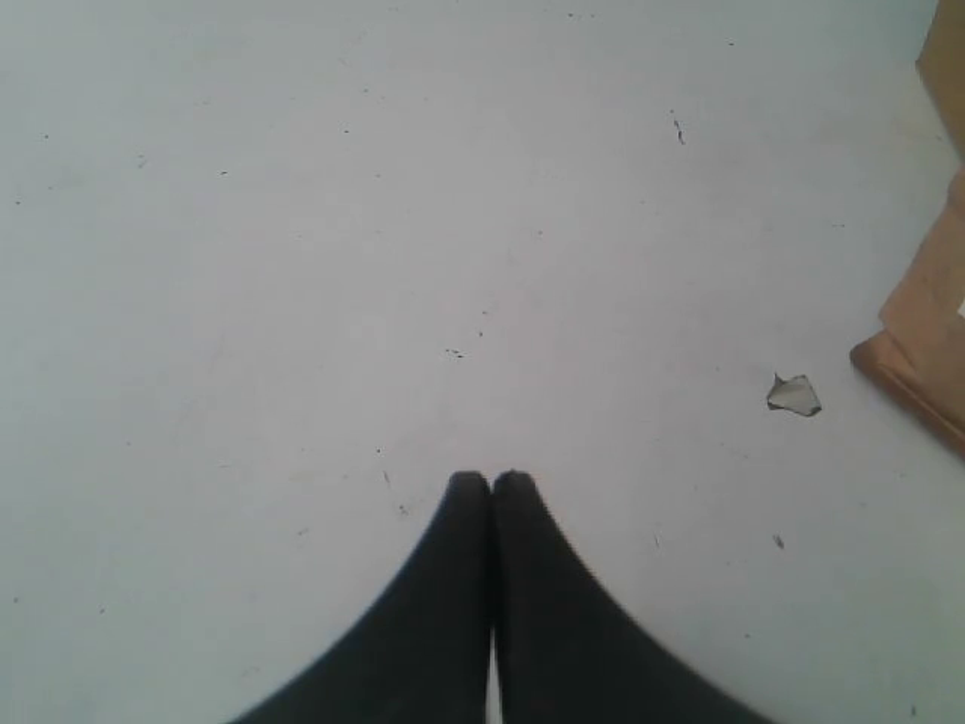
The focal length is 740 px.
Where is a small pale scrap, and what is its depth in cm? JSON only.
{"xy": [795, 395], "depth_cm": 31.0}
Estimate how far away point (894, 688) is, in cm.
22.6
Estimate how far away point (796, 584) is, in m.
0.251
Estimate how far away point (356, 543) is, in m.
0.267
